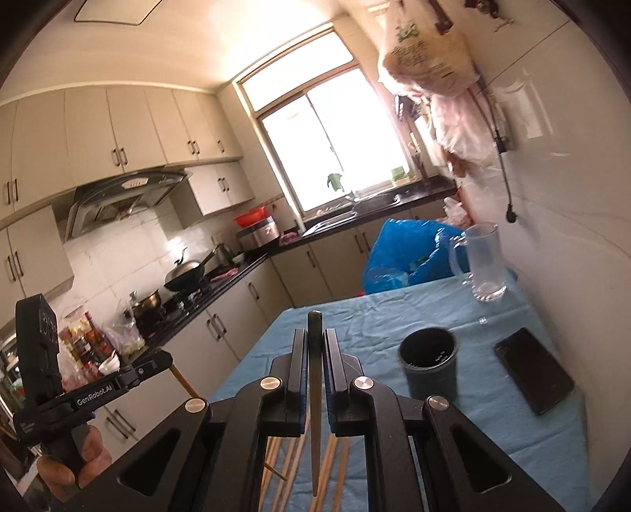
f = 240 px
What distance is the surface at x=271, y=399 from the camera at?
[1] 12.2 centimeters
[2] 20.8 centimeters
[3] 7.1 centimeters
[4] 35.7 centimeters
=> [3]
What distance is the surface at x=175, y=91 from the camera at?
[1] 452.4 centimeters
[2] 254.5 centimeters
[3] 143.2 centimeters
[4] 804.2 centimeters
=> [3]
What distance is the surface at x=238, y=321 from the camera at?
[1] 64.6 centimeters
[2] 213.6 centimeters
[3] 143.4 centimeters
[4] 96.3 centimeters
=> [3]
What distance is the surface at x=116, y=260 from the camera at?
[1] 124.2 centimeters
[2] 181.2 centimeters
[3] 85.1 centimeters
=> [1]
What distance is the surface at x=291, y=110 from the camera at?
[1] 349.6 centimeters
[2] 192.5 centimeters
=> [2]
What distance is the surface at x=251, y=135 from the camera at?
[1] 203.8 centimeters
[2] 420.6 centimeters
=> [1]
